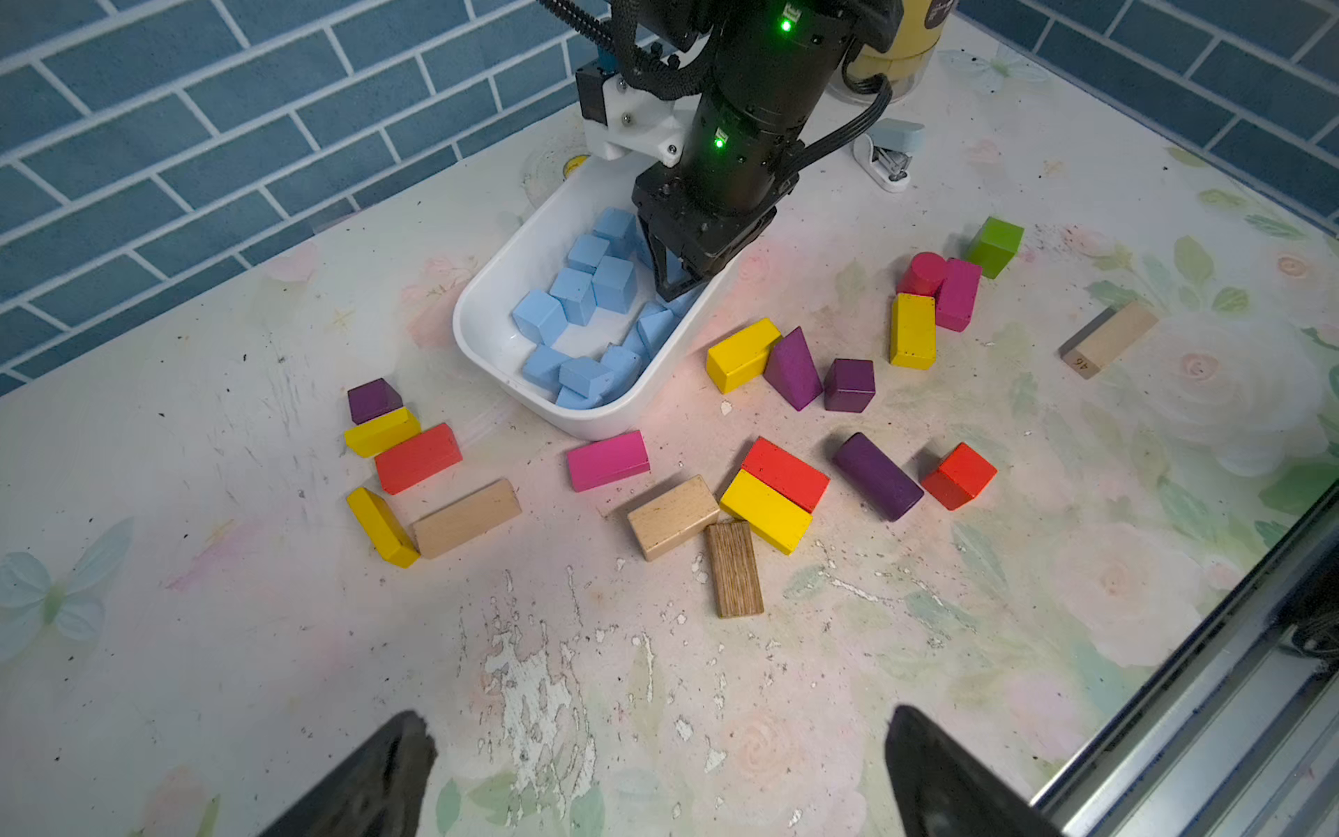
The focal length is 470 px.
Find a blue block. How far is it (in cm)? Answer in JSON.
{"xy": [541, 321], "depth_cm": 38.7}
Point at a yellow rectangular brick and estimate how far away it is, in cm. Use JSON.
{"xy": [736, 358], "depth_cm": 36.6}
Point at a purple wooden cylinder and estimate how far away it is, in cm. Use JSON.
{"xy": [890, 489], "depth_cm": 32.2}
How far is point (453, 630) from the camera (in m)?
0.328
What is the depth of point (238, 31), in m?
0.367
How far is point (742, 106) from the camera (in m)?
0.222
